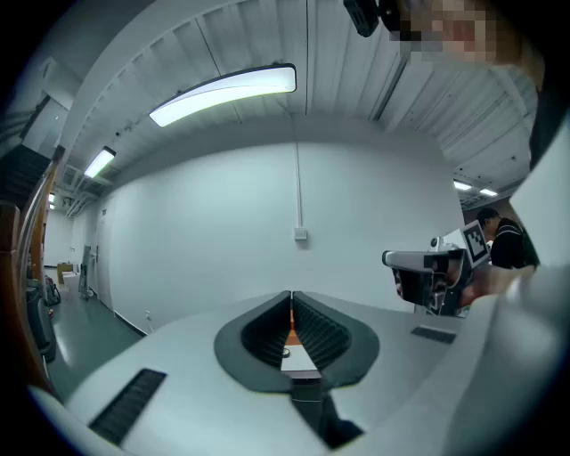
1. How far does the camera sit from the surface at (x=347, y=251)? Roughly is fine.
about 37 inches
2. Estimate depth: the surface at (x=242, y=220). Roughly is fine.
about 42 inches
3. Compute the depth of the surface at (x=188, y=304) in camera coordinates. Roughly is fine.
about 39 inches
